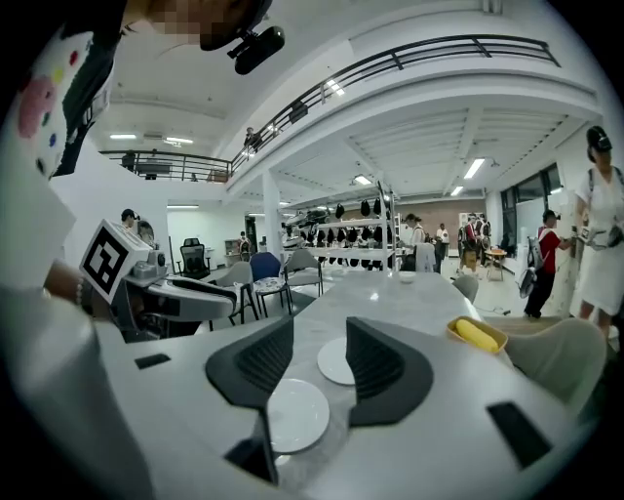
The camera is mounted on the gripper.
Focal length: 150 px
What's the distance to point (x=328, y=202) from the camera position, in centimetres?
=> Close to 245.6 centimetres.
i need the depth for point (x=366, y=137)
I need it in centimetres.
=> About 204.7 centimetres from the camera.
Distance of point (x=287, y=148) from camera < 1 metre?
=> nope
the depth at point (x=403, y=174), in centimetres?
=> Depth: 335.2 centimetres.
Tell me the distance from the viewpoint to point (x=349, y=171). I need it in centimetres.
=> About 338.5 centimetres.
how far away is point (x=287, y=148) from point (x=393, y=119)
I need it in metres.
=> 1.634 metres or so.
